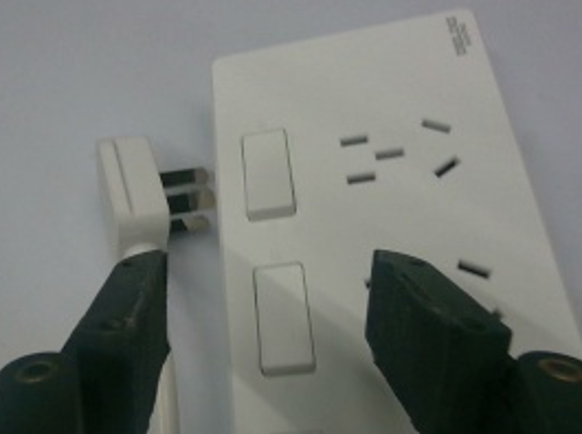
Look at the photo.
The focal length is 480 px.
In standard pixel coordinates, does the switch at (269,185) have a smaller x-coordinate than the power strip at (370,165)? Yes
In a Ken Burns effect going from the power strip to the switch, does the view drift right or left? Left
